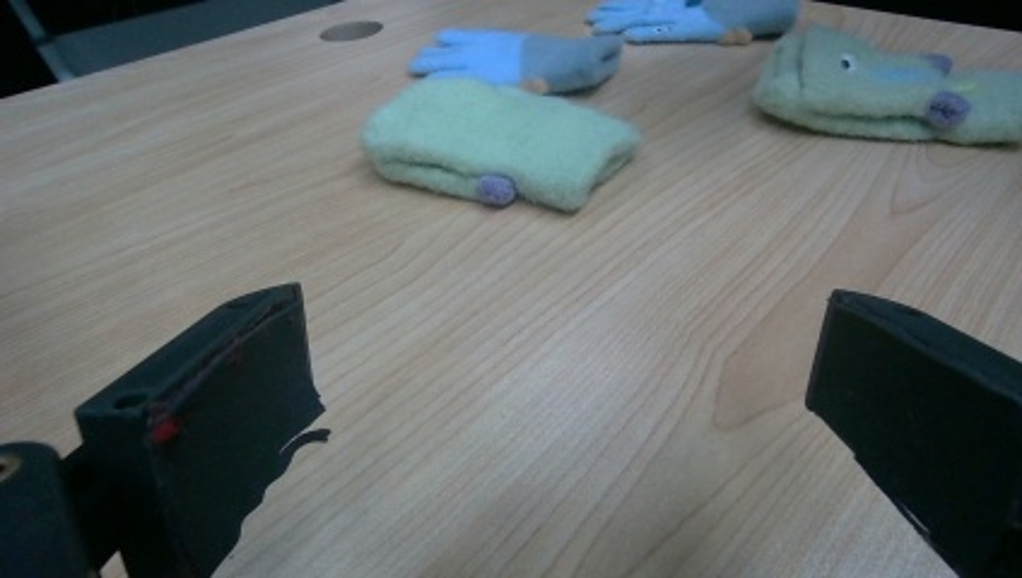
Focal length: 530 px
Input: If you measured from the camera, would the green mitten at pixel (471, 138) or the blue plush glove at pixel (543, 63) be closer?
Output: The green mitten.
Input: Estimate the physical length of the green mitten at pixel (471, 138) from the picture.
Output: Around 10.9 centimetres.
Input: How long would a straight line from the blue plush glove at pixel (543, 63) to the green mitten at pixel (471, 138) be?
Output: Around 10.7 centimetres.
